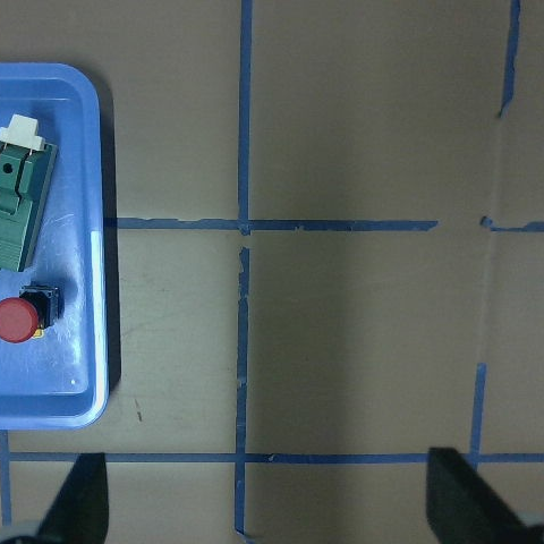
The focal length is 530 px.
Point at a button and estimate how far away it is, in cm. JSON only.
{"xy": [16, 322], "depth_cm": 43.2}
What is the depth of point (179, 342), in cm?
51.8
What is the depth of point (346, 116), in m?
0.488
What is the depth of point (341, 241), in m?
0.505
